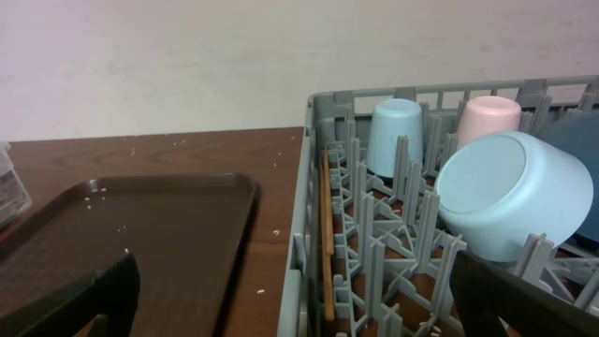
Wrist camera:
Between the large brown serving tray located at (169, 218) and the grey rack located at (408, 234), the end effector is closest to the grey rack.
To line up with the light-blue cup located at (398, 112), the gripper must shift right.
The along-axis distance from the fingertips to the light-blue cup located at (398, 112) works out to 28.0 centimetres.
